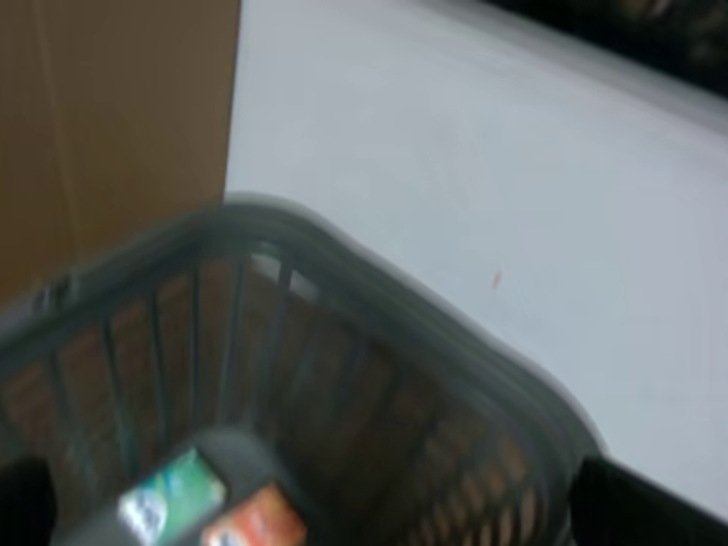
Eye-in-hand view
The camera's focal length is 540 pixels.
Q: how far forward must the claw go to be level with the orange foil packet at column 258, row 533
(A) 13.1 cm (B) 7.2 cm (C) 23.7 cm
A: C
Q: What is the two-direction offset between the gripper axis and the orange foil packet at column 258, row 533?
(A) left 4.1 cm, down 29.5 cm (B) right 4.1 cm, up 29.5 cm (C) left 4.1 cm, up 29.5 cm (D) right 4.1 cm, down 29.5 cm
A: A
